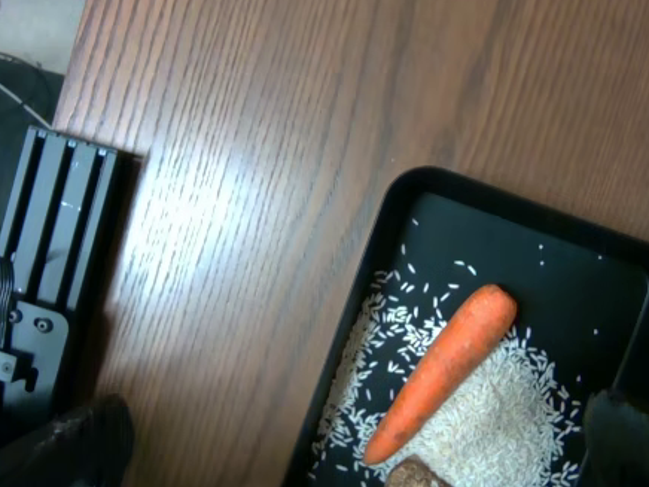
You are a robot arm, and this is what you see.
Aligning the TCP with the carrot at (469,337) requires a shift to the right.
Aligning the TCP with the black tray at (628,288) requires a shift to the right.
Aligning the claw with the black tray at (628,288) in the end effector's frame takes 17 centimetres right and 8 centimetres down.
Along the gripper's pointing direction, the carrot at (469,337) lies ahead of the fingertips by 16 centimetres.
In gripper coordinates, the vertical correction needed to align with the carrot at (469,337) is 10 centimetres down.
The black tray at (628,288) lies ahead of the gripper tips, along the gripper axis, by 19 centimetres.
